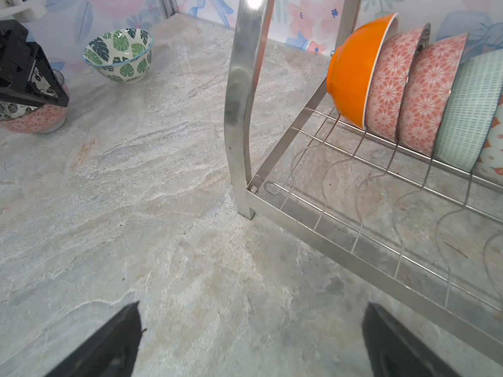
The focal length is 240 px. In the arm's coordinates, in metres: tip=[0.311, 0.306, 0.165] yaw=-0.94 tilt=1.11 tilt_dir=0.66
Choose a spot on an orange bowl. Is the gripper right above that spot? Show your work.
Orange bowl: at (354, 59)
Where the gripper would land: (259, 347)
Error right in the picture ≈ 0.109 m
Error up in the picture ≈ 0.230 m
Picture right, in the arm's axes = (cos(yaw), sin(yaw)) = (cos(-0.94), sin(-0.94)) = (0.590, -0.808)
Picture up, in the arm's axes = (-sin(yaw), cos(yaw)) = (0.808, 0.590)
Move = error right × picture right + error up × picture up = 0.109 × (0.590, -0.808) + 0.230 × (0.808, 0.590) = (0.250, 0.048) m
Goal = tip + move = (0.311, 0.306) + (0.250, 0.048) = (0.561, 0.354) m
Length of the move = √(0.250² + 0.048²) = 0.255 m
Lined up (within 0.02 m)? 0.255 ≥ 0.02, so no
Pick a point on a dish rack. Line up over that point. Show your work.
Dish rack: at (492, 262)
Where the gripper would land: (259, 347)
Error right in the picture ≈ 0.244 m
Error up in the picture ≈ 0.066 m
Picture right, in the arm's axes = (cos(yaw), sin(yaw)) = (cos(-0.94), sin(-0.94)) = (0.590, -0.808)
Picture up, in the arm's axes = (-sin(yaw), cos(yaw)) = (0.808, 0.590)
Move = error right × picture right + error up × picture up = 0.244 × (0.590, -0.808) + 0.066 × (0.808, 0.590) = (0.197, -0.158) m
Goal = tip + move = (0.311, 0.306) + (0.197, -0.158) = (0.508, 0.148) m
Length of the move = √(0.197² + (-0.158)²) = 0.253 m
Already lined up (within 0.02 m)? 0.253 ≥ 0.02, so no
